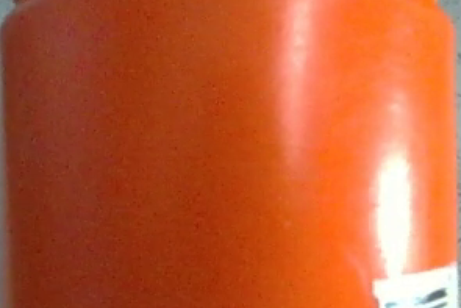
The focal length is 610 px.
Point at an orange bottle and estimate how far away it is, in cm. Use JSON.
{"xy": [227, 41], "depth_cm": 4.9}
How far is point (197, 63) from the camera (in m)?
0.05
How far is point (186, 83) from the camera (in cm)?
4.9
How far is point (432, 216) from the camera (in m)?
0.06
